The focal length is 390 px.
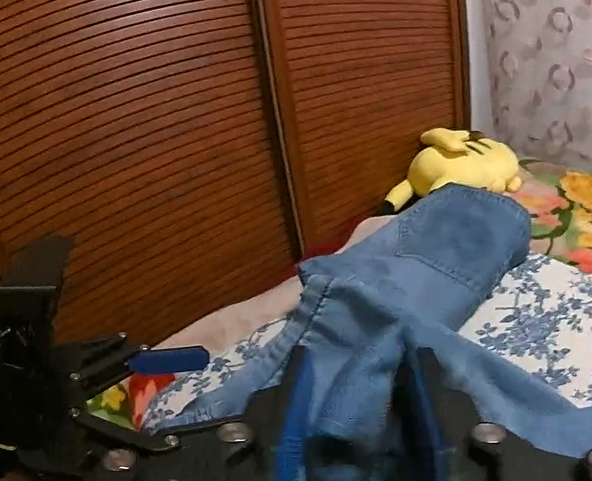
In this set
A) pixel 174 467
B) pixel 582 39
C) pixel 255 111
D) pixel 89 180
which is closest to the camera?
pixel 174 467

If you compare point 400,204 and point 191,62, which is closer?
point 191,62

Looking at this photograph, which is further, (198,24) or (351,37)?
(351,37)

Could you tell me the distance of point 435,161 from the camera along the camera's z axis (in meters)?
1.08

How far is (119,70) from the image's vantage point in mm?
701

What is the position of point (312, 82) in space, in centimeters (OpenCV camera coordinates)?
(3.1, -38.5, 93.8)

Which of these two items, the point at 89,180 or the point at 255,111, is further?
the point at 255,111

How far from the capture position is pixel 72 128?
68.6cm

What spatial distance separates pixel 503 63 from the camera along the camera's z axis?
5.947ft

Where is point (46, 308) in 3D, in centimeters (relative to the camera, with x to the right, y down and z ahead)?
(-14.9, 3.7, 20.4)

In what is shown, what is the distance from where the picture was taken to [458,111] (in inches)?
49.69

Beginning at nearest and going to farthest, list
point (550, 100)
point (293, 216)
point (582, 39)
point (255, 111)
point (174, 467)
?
1. point (174, 467)
2. point (255, 111)
3. point (293, 216)
4. point (582, 39)
5. point (550, 100)

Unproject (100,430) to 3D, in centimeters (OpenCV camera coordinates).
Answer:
(-13.0, 11.6, 21.5)

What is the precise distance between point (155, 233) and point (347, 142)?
544 mm

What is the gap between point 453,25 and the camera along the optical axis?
1.12m

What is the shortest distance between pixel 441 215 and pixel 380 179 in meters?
0.68

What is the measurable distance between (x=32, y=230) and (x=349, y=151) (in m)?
0.80

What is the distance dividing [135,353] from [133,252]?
57.9 cm

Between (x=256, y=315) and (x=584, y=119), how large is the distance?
70.41 inches

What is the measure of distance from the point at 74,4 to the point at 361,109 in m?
0.77

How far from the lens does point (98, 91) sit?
69.3 cm

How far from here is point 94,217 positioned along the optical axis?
77.0 centimetres

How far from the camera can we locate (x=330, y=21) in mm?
898
